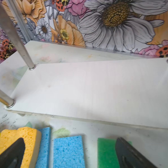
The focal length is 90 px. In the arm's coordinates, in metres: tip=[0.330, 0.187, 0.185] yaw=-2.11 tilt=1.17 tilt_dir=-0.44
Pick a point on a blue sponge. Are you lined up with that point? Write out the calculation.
Blue sponge: pixel (68, 151)
Spot straight below the gripper: (84, 159)
Gap right in the picture ~ -0.039 m
Gap up in the picture ~ 0.016 m
Picture right, in the arm's axes = (cos(yaw), sin(yaw)) = (cos(-2.11), sin(-2.11)) = (-0.513, -0.858)
Picture up, in the arm's axes = (-sin(yaw), cos(yaw)) = (0.858, -0.513)
Move = gap right * picture right + gap up * picture up = -0.039 * (-0.513, -0.858) + 0.016 * (0.858, -0.513) = (0.034, 0.025) m
Goal = tip + move = (0.330, 0.187) + (0.034, 0.025) = (0.364, 0.212) m
Distance to move = sqrt(0.034**2 + 0.025**2) = 0.042 m
Lined up (within 0.02 m)? 0.042 >= 0.02, so no
